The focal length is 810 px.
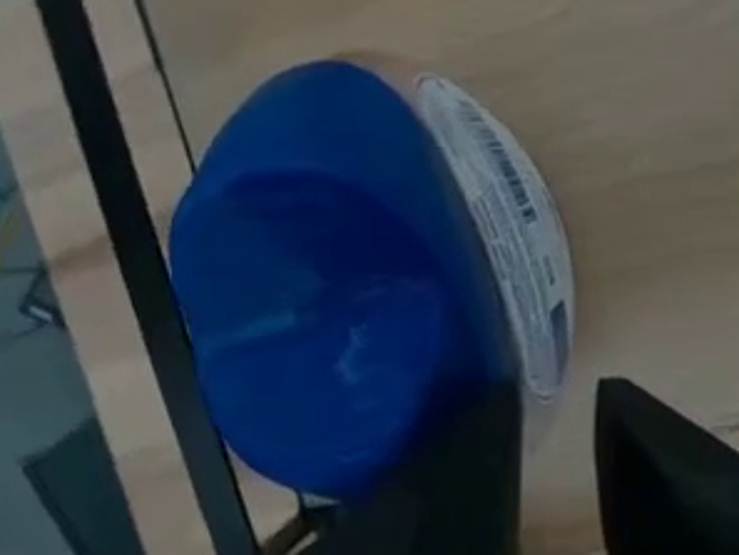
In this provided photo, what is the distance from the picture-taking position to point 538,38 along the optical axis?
0.574 ft

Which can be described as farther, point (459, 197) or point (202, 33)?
point (202, 33)

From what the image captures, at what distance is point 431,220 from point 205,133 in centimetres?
12.5

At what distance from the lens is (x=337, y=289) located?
0.328 feet

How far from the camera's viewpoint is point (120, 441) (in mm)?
433

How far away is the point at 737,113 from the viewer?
0.527ft

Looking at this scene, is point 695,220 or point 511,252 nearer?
point 511,252

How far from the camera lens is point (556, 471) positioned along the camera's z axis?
34.1cm

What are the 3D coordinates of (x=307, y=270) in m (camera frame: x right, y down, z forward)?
(-0.007, -0.001, 0.101)

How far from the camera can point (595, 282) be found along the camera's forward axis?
0.585 feet

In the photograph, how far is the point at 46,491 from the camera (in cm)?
147.7

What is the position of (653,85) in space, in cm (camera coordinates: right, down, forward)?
(6.1, -4.1, 16.7)

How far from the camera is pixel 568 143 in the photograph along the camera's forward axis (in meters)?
0.176

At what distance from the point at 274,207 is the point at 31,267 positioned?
153.1 cm

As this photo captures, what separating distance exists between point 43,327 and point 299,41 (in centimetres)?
142.3

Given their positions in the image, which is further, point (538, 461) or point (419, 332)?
point (538, 461)

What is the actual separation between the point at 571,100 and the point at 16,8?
33.4 centimetres

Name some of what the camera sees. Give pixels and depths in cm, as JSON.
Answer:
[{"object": "blue-capped bottle", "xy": [317, 314], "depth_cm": 10.1}]
